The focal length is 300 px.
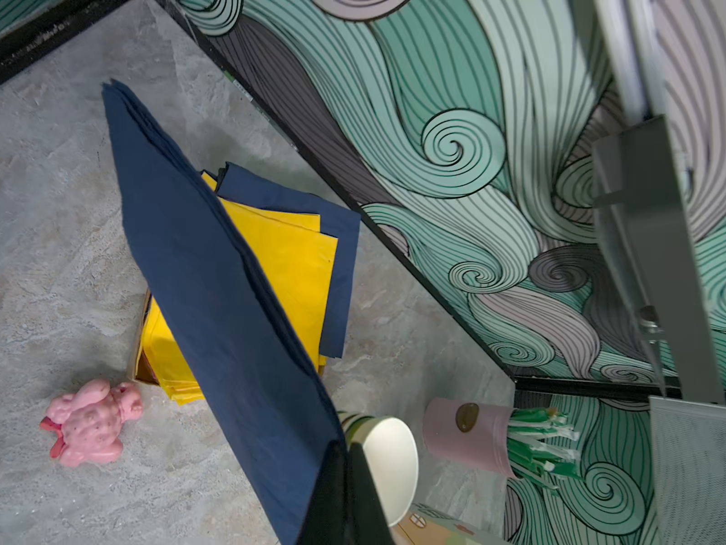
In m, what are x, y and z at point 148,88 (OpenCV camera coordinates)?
(-0.256, -0.204, 0.349)

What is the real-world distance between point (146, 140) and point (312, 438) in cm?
12.1

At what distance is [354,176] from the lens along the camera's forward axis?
55.6cm

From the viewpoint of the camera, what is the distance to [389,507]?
294 millimetres

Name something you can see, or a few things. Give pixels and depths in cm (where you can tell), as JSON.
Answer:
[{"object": "pink straw cup", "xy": [471, 434], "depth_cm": 54.2}, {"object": "navy napkin", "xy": [212, 283]}]

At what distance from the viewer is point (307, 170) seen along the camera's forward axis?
0.501 m

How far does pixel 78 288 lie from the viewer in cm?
27.5

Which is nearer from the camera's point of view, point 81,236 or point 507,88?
point 81,236

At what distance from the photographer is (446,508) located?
616mm

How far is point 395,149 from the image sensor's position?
19.42 inches

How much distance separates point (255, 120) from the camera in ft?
1.459

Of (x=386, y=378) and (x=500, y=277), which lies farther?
(x=500, y=277)

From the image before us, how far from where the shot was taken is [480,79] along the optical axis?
0.388 m

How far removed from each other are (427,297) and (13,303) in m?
0.628

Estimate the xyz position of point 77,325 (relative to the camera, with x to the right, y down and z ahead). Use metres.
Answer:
(-0.274, 0.048, 0.270)

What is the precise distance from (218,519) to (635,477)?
89.4 centimetres

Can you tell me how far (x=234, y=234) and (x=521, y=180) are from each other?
482 millimetres
